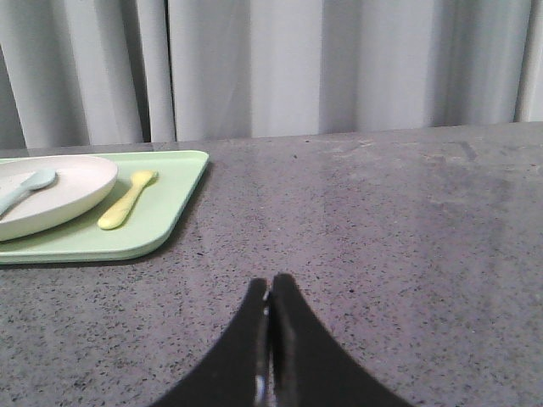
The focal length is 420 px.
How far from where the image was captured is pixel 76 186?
47.8 cm

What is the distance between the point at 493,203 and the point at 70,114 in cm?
63.9

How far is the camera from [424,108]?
0.648 metres

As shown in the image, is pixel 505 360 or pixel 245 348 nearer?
pixel 245 348

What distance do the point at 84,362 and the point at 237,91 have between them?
49.8cm

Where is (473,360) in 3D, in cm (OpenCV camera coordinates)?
(10.6, 8.7, 21.8)

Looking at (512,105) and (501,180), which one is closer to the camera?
(501,180)

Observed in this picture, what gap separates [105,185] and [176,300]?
0.178 meters

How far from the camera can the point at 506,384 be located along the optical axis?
0.667 feet

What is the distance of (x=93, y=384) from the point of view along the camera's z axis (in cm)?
21.9

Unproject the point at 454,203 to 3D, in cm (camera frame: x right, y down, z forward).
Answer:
(17.4, 0.9, 39.4)

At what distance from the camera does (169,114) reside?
0.664 m

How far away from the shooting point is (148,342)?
0.804 feet

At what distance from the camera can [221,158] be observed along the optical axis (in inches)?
22.50

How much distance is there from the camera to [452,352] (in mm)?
224

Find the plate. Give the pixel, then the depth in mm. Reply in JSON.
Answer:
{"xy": [59, 191], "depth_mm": 469}

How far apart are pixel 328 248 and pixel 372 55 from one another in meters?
0.405

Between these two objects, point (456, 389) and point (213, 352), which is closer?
point (213, 352)
